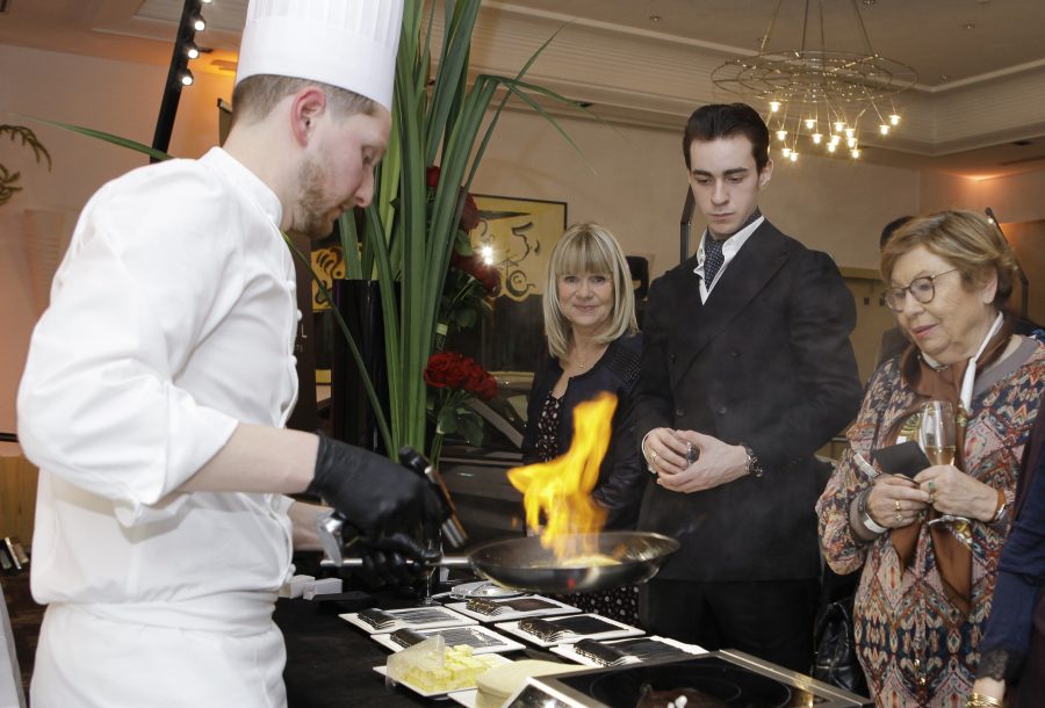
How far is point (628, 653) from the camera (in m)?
1.915
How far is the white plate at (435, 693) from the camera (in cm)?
168.8
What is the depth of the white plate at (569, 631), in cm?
203.1
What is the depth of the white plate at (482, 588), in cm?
249.0
